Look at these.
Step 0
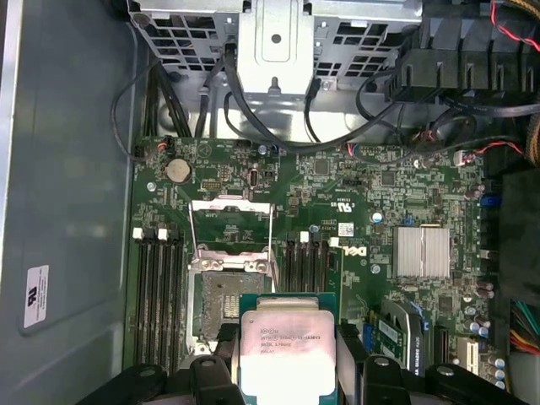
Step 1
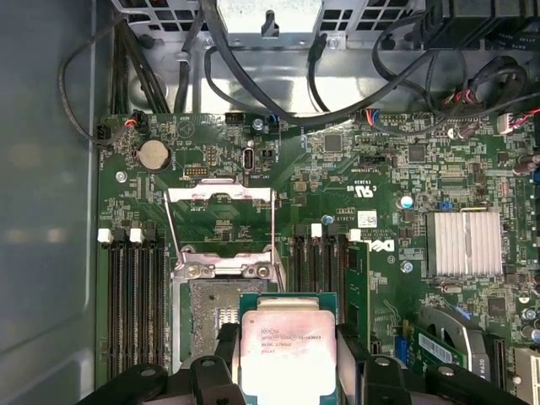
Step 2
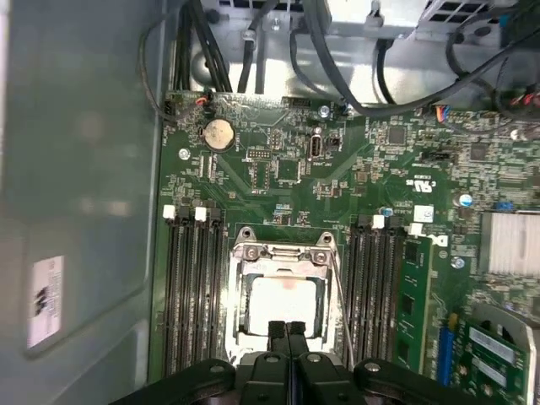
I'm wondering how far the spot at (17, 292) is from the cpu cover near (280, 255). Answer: 0.149 metres
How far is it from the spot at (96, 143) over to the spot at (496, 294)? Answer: 0.267 metres
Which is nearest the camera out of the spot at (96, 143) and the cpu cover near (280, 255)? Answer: The spot at (96, 143)
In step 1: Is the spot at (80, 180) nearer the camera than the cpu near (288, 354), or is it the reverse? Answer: The cpu near (288, 354)
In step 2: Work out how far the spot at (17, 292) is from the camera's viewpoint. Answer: 0.107 metres
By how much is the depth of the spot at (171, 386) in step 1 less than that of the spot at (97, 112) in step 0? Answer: 0.124 metres
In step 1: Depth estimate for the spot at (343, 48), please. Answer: 0.249 metres
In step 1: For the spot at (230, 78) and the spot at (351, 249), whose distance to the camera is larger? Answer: The spot at (230, 78)
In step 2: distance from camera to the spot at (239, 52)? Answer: 0.248 metres
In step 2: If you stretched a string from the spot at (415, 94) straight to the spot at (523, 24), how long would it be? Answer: 0.076 metres
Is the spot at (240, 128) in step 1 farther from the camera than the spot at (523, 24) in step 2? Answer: Yes
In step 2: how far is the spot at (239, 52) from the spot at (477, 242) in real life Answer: 0.219 metres
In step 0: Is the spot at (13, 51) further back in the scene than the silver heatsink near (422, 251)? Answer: No
